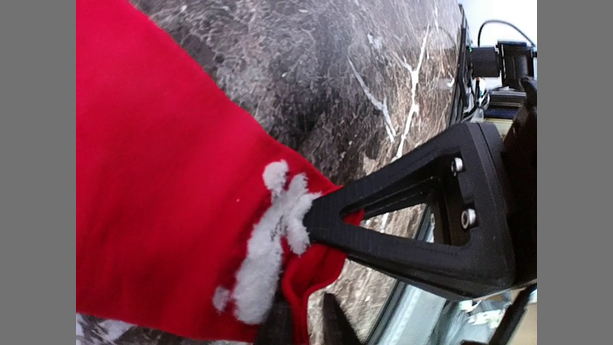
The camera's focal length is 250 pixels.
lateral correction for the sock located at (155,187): left
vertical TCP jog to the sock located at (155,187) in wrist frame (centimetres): 5.7 up
